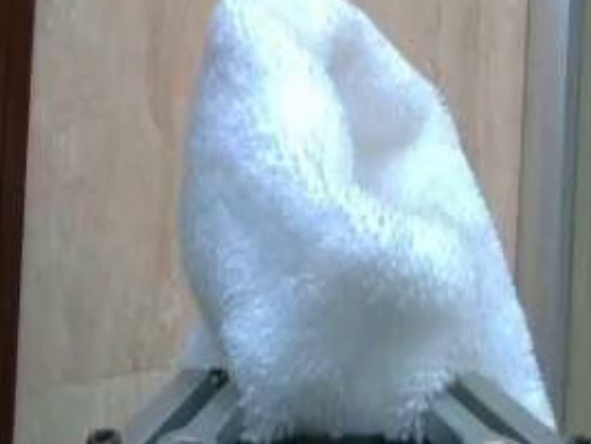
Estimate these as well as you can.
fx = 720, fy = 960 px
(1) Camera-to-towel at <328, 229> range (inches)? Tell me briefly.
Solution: The towel at <328, 229> is at a depth of 5.9 in.
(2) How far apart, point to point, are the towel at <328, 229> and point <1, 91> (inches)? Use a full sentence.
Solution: As the crow flies, the towel at <328, 229> to point <1, 91> is 9.9 in.
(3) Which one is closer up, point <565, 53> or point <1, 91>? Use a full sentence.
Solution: Between point <1, 91> and point <565, 53>, the nearer to the camera turns out to be point <1, 91>.
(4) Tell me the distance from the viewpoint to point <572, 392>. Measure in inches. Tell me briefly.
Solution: Measured from the camera, point <572, 392> is 26.7 in away.
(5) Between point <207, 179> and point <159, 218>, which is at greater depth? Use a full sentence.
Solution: Out of point <207, 179> and point <159, 218>, the one further from the camera is point <159, 218>.
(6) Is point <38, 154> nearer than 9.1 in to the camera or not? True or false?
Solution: false
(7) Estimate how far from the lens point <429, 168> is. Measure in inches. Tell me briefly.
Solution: The z-distance from the camera to point <429, 168> is 7.2 in.
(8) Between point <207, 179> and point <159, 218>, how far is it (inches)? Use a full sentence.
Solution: Measured in 3D, the distance from point <159, 218> to point <207, 179> is 10.9 in.
